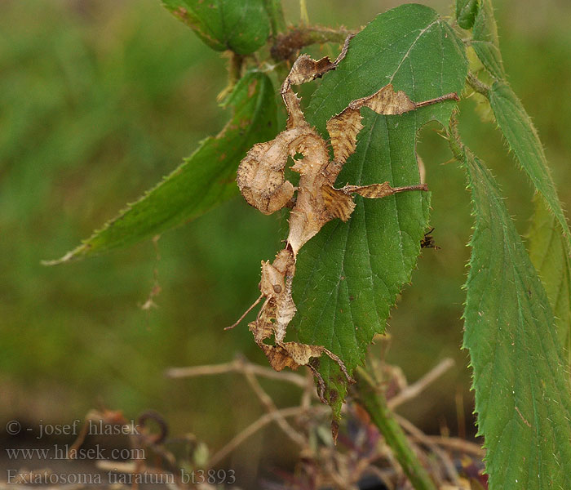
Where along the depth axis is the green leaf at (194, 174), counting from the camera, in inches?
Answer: Estimated at 10.4 in.
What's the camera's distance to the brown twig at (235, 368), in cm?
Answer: The camera is 34.6 cm from the brown twig at (235, 368).
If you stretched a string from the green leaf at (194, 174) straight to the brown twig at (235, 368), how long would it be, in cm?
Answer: Just about 10.5 cm.
